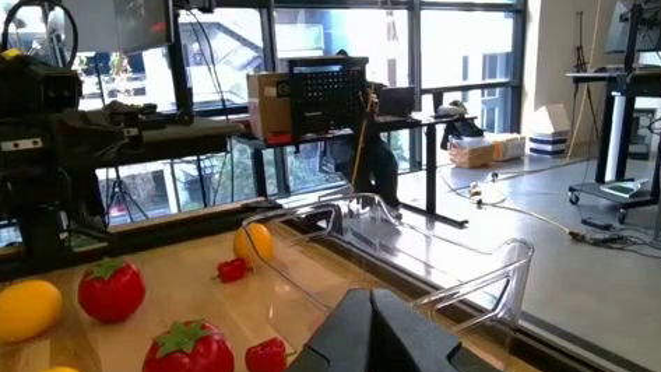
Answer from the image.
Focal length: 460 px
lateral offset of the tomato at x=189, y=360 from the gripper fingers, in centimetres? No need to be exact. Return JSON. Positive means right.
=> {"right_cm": -12}
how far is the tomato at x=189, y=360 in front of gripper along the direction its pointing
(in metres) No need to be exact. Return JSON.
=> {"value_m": 0.18}
